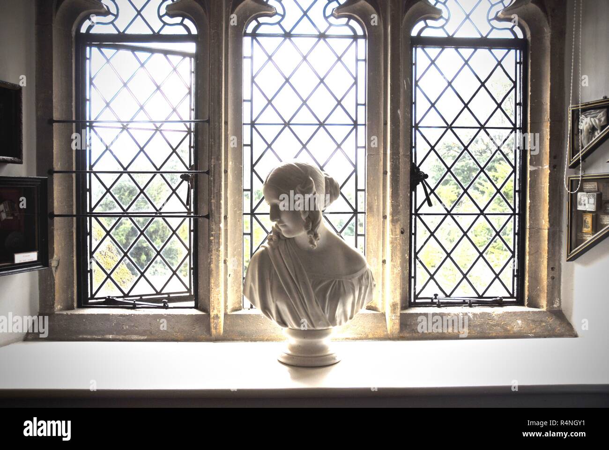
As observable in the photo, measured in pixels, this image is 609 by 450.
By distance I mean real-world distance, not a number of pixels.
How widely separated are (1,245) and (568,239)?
10.6ft

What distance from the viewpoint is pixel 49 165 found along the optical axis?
9.82ft

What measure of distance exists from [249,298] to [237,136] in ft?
3.50

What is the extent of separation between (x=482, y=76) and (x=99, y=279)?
2756 mm

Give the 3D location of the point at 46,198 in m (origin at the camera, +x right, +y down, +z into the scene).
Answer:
(-1.49, -0.15, 2.91)

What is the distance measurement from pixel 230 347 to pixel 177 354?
0.99 ft

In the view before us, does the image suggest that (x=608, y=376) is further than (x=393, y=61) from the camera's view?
No

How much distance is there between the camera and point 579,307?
9.84 feet

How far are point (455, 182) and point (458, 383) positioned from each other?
53.2 inches

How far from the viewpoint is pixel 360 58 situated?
3.17 m

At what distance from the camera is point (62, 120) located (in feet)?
9.87

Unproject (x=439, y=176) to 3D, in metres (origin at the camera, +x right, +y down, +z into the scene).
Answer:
(0.86, -0.31, 3.21)

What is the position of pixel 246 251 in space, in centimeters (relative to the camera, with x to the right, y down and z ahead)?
(-36, 17, 316)

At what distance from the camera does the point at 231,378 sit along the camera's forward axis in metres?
2.40

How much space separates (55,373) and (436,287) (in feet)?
7.33

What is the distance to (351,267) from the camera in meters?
2.52

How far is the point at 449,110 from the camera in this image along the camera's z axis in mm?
3197

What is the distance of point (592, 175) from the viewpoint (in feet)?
9.41

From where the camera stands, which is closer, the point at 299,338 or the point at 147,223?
the point at 299,338

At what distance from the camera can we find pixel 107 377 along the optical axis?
2.42 meters
